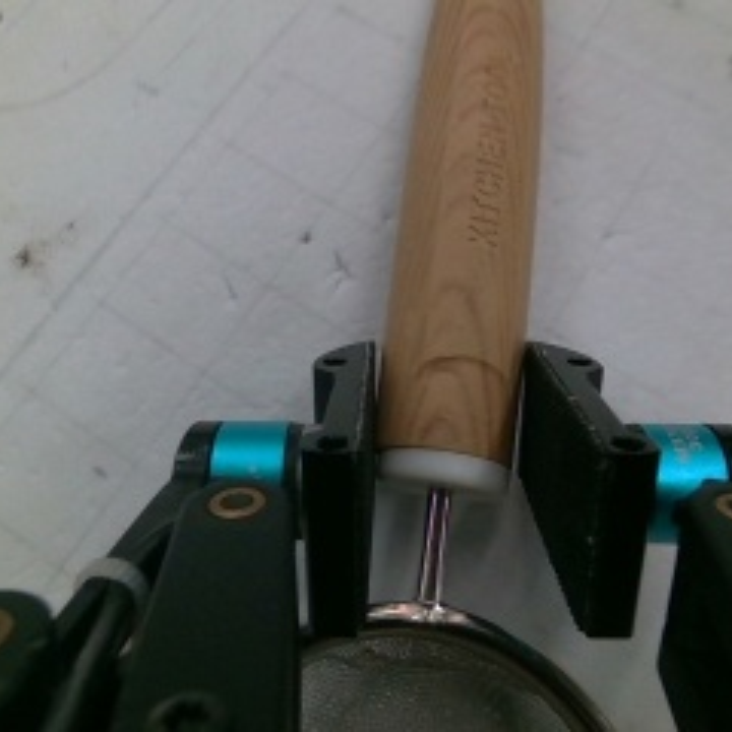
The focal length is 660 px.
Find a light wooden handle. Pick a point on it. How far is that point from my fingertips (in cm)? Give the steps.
Where the fingertips would meet: pixel (444, 410), depth ≈ 11.4 cm
Light wooden handle: pixel (465, 230), depth ≈ 9.1 cm
Forward = object depth - fingertip depth = 9.1 - 11.4 = -2.3 cm
Right of the fingertips ≈ 0.1 cm
Down from the fingertips ≈ -2.6 cm
Distance = sqrt(forward^2 + right^2 + down^2) = sqrt((-2.3)^2 + 0.1^2 + (-2.6)^2) = 3.5 cm
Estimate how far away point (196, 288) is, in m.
0.12
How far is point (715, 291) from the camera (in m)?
0.12
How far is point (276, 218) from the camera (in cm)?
12.5
